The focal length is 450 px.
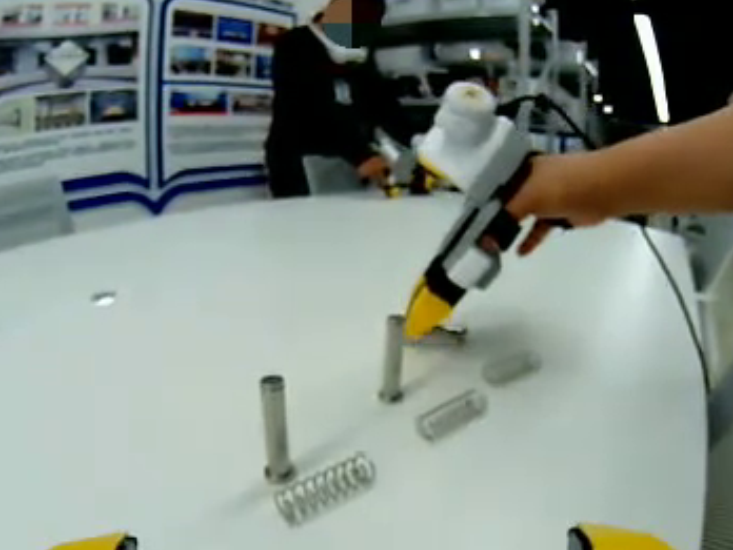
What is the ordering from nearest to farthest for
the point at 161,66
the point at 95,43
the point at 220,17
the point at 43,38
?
1. the point at 43,38
2. the point at 95,43
3. the point at 161,66
4. the point at 220,17

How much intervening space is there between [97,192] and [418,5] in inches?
88.72

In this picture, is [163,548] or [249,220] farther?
[249,220]

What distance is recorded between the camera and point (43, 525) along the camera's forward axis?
0.15 m

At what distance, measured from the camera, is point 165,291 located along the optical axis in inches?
19.41

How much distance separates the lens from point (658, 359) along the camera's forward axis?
36.5cm

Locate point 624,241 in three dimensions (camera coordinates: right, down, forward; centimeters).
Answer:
(66.1, -10.4, 101.3)

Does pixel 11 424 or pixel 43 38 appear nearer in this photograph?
pixel 11 424

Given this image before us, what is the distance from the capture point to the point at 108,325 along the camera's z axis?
15.51 inches

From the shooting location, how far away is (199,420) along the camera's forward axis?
10.11 inches

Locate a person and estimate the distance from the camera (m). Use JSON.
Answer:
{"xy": [331, 87], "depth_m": 1.514}

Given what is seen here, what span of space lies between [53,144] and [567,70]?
351.6 centimetres

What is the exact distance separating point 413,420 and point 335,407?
5.2cm

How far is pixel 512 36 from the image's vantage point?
2.60 meters

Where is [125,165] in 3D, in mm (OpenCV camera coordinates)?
(-1250, -611, 2064)

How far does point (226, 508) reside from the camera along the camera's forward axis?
18.7 centimetres

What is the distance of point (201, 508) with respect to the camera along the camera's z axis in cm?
18.5

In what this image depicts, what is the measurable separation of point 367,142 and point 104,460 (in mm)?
1419
